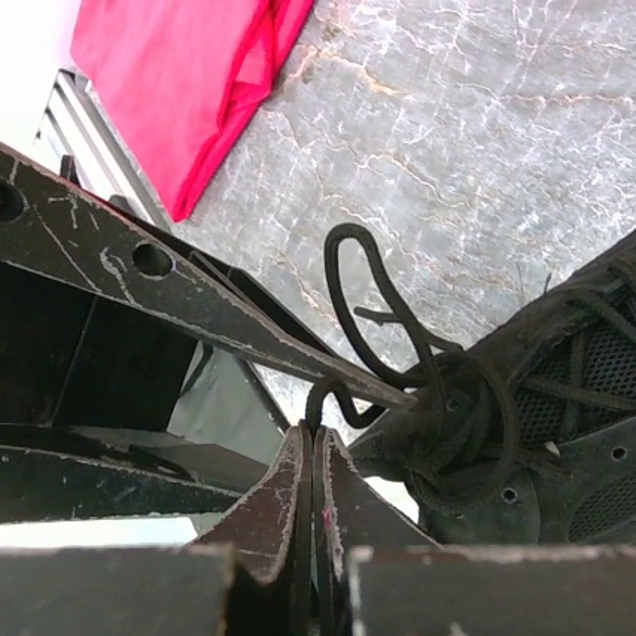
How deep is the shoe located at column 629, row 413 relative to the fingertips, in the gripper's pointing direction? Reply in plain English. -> The forward distance from the fingertips along the gripper's pointing direction to the shoe located at column 629, row 413 is 0.007 m.
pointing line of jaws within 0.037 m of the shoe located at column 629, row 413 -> no
